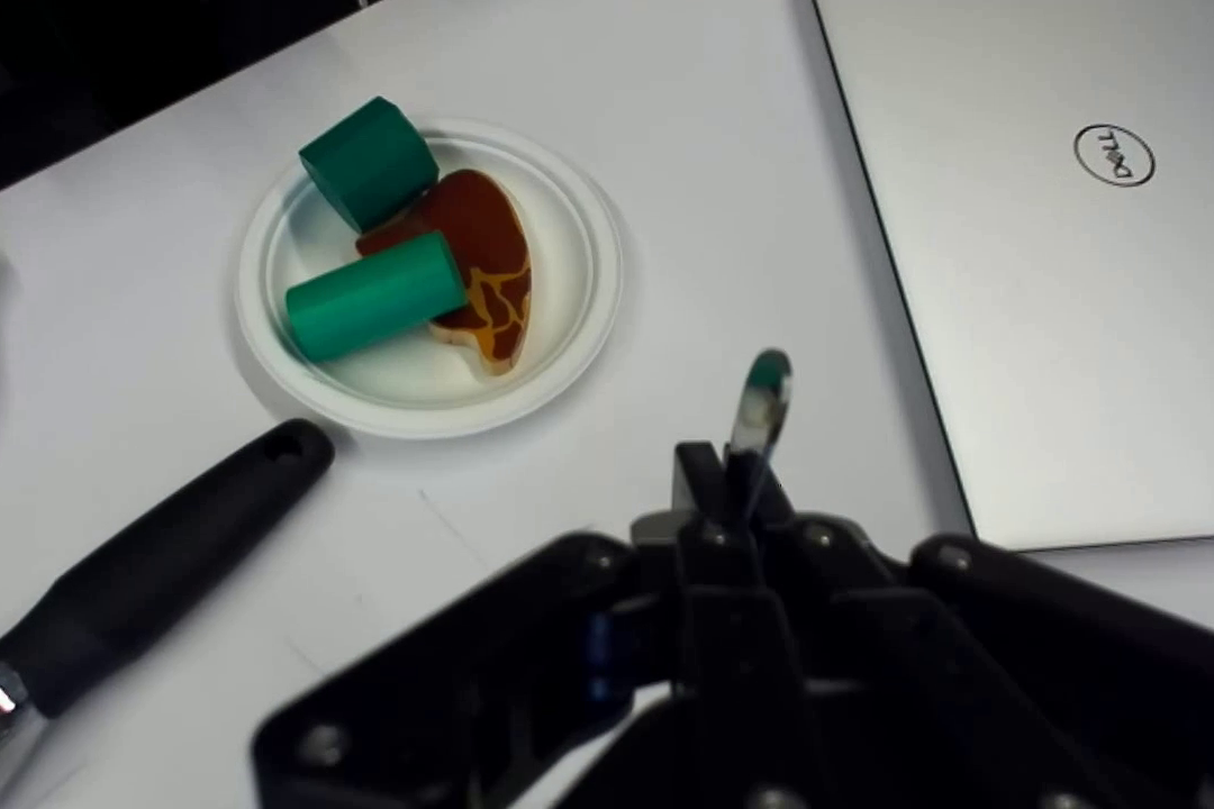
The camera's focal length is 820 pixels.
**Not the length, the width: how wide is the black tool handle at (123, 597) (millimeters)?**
approximately 33 mm

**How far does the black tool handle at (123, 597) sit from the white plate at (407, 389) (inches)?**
approximately 4.6 in

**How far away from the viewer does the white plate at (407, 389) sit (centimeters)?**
approximately 31.7 cm

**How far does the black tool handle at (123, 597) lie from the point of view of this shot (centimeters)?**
approximately 25.8 cm

